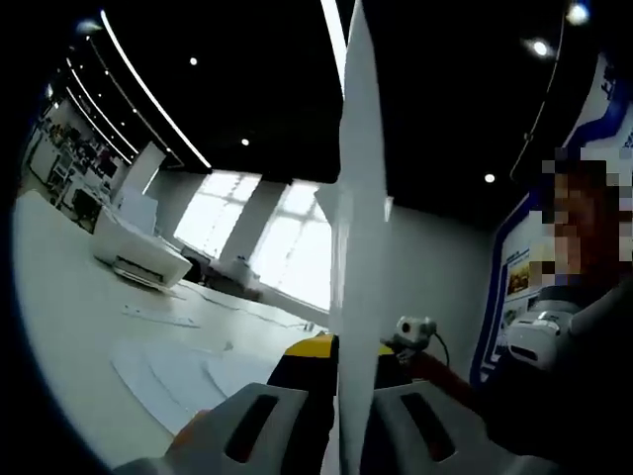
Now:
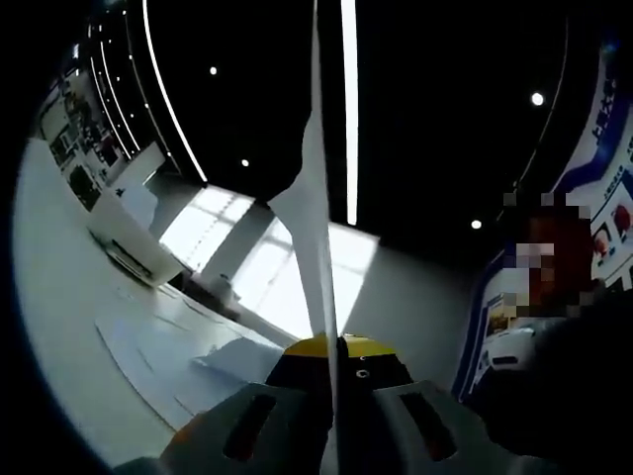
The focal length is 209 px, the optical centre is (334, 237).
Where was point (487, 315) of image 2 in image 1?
[507, 272]
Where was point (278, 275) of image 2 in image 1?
[295, 247]
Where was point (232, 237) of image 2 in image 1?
[245, 216]
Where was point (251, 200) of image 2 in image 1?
[258, 177]
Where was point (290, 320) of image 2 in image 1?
[312, 291]
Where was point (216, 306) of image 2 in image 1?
[236, 290]
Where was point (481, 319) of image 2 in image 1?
[501, 277]
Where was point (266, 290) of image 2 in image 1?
[285, 264]
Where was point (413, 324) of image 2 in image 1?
[434, 283]
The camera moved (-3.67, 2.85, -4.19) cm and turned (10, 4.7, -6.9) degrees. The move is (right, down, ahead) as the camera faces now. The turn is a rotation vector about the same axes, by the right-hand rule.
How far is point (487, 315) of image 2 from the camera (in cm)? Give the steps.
Same point in image 1: (507, 272)
Lens distortion: too large to triangulate
Depth ≈ 166.3 cm
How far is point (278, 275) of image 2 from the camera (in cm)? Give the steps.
Same point in image 1: (295, 247)
Lens distortion: small
With the camera's turn undone = (295, 247) rotated by (-10, -4.7, 6.9) degrees = (273, 279)
Parallax in x = 273 − 278 = -5 px, too small to triangulate
Depth ≈ 282.6 cm
